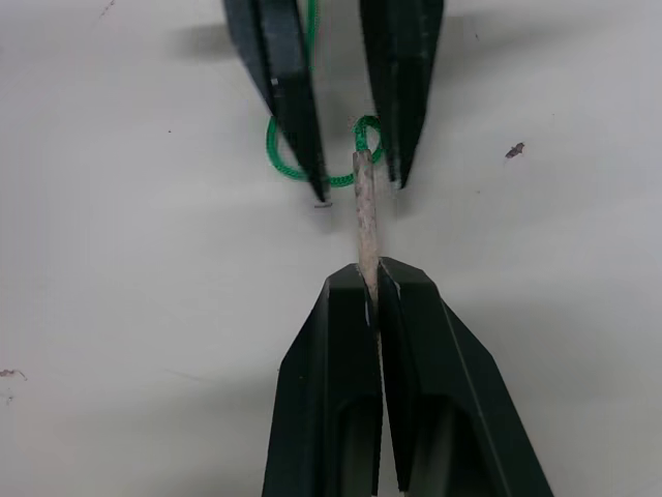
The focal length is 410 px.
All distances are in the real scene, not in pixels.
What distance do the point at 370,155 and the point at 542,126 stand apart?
0.178 ft

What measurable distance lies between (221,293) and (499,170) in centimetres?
8.5

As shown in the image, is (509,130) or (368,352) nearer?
(368,352)

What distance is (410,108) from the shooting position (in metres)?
0.088

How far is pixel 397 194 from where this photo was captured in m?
0.113

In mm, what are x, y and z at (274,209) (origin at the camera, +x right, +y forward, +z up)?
(-16, 115, 10)

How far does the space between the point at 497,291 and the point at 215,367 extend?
0.076m

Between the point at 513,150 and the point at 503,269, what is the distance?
36 millimetres

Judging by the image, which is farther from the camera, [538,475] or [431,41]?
[431,41]

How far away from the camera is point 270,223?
0.373ft

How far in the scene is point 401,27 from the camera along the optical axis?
0.081 metres

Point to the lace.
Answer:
(364, 212)

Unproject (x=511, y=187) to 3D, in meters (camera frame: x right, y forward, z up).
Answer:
(0.051, 0.115, 0.016)

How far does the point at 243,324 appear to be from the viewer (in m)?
0.108

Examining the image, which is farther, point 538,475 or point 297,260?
point 297,260

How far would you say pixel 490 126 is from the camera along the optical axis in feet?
0.388

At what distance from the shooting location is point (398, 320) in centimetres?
7.0

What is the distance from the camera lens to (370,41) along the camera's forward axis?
0.329ft
